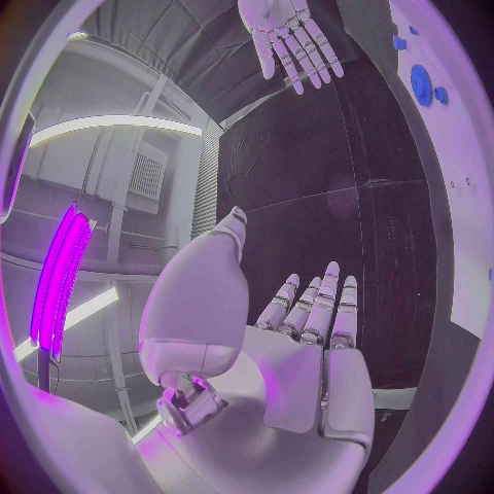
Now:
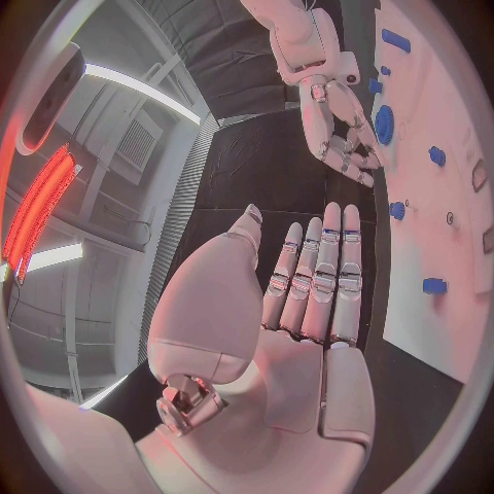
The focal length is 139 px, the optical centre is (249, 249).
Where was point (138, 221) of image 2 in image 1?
[165, 247]
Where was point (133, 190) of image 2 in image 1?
[153, 220]
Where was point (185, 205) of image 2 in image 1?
[208, 218]
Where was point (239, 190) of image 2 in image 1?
[260, 187]
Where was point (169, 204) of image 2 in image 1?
[191, 222]
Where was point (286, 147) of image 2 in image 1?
[298, 126]
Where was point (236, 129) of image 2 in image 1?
[240, 125]
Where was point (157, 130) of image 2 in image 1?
[163, 155]
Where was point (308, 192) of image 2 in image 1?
[333, 167]
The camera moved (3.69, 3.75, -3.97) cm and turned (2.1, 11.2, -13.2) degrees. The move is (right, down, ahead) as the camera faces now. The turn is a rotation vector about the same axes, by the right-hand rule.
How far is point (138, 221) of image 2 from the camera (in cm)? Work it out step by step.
Match in image 1: (165, 247)
Lens distortion: too large to triangulate
Depth by eye ≈ 154.8 cm
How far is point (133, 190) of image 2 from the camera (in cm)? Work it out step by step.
Match in image 1: (153, 220)
Lens distortion: too large to triangulate
Depth by eye ≈ 149.4 cm
